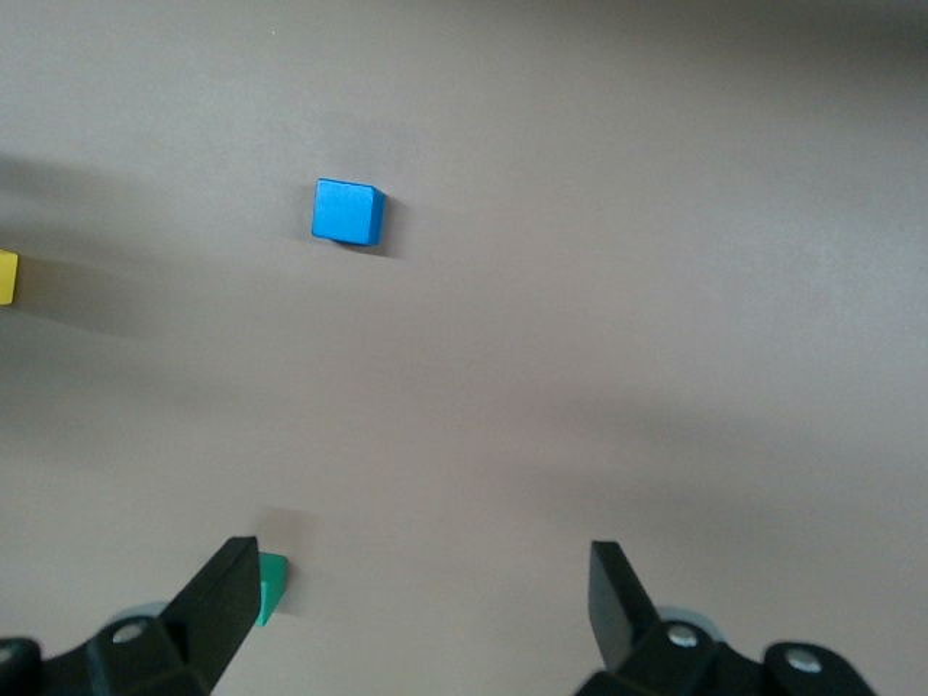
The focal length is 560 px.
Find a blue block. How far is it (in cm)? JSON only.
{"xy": [350, 209], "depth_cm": 47.5}
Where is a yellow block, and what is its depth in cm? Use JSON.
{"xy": [7, 260], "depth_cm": 52.7}
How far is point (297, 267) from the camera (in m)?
0.530
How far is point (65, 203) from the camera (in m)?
0.527
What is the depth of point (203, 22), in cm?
49.6
